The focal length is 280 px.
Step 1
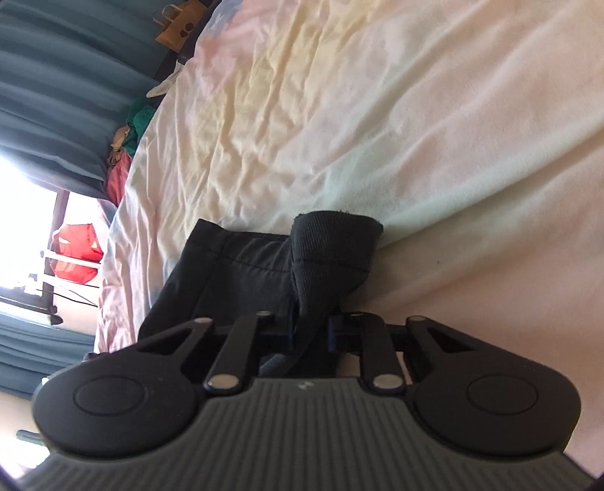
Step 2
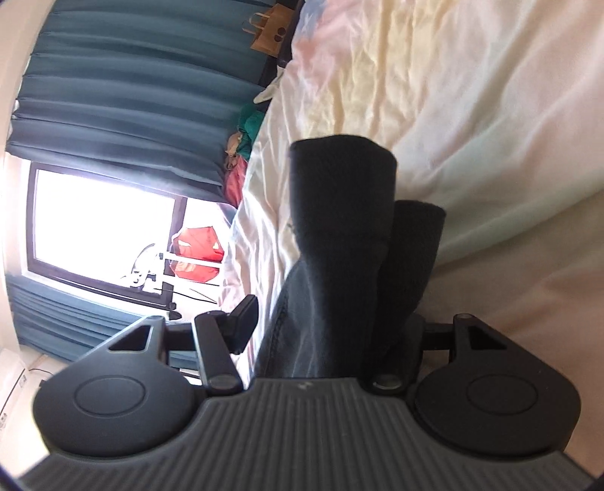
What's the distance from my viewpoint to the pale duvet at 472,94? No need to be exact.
Depth: 14 cm.
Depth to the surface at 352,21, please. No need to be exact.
33 cm, roughly.
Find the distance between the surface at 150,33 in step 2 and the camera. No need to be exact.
Roughly 111 cm from the viewpoint.
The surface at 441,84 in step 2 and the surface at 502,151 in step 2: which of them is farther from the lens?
The surface at 441,84 in step 2.
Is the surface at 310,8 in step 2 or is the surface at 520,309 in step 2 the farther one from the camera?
It's the surface at 310,8 in step 2.
